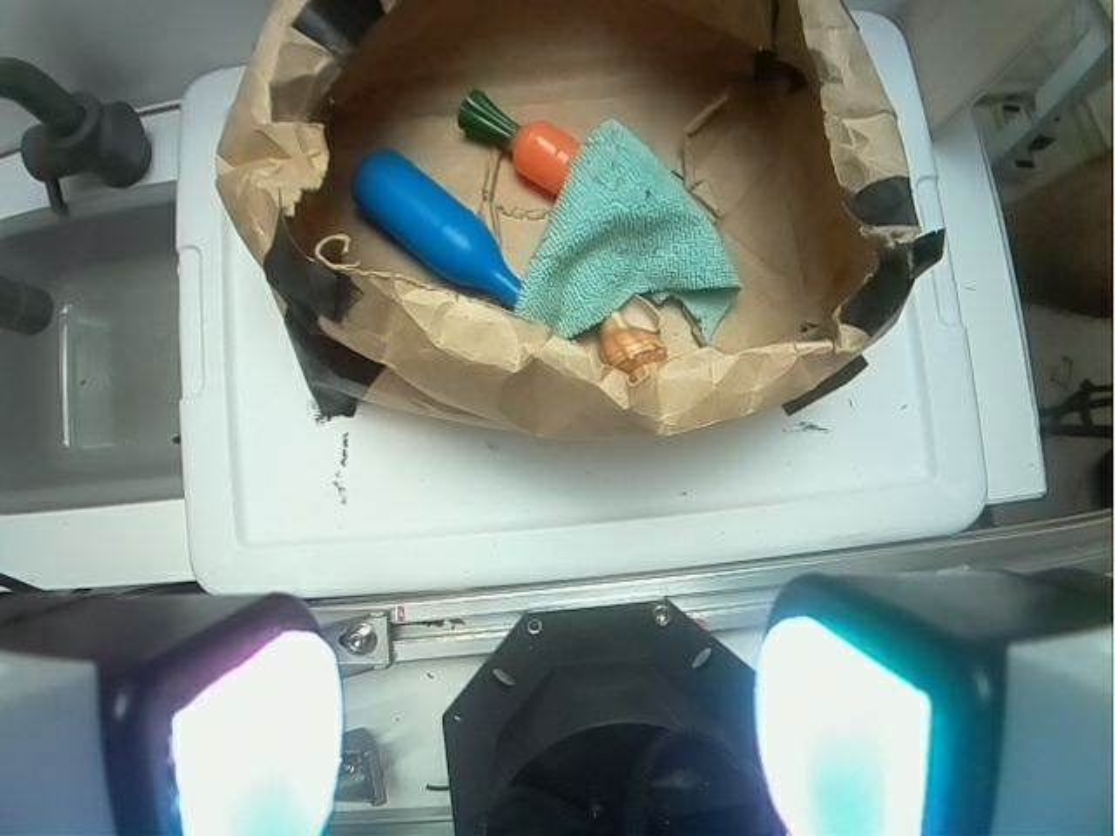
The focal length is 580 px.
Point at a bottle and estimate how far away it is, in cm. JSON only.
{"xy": [432, 229], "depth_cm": 28.0}
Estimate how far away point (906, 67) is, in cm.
29.5
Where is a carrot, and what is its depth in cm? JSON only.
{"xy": [528, 147], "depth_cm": 29.5}
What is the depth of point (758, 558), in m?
0.291
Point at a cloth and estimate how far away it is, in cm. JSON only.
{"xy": [629, 246], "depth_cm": 27.7}
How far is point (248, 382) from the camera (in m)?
0.300
